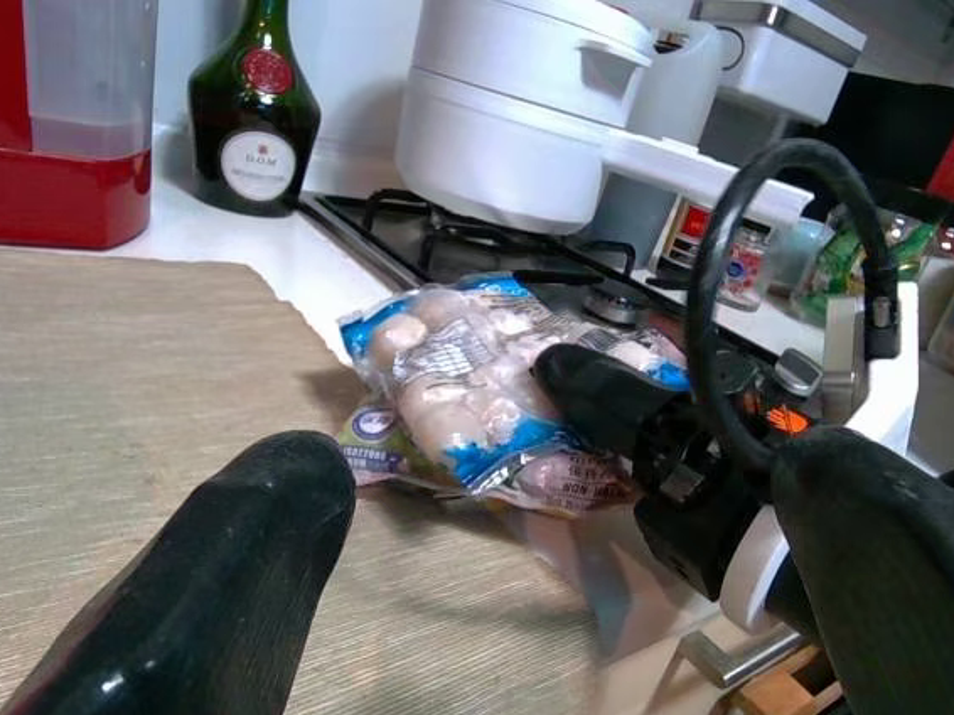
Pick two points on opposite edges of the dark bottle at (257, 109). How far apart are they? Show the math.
Actual span ≈ 9.7 cm
Endpoints: (190, 114), (318, 105)
Span in pixels = √((318 − 190)² + (114 − 105)²) = 128 px
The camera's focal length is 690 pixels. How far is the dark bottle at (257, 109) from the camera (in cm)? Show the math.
Depth = focal length × actual span ÷ span in pixels = 690 × 9.7 ÷ 128 = 52.3 cm
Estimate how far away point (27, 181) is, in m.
0.37
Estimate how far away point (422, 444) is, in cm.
22.2
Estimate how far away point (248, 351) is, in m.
0.33
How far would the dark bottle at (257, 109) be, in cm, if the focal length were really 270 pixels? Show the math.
Depth = focal length × actual span ÷ span in pixels = 270 × 9.7 ÷ 128 = 20.5 cm
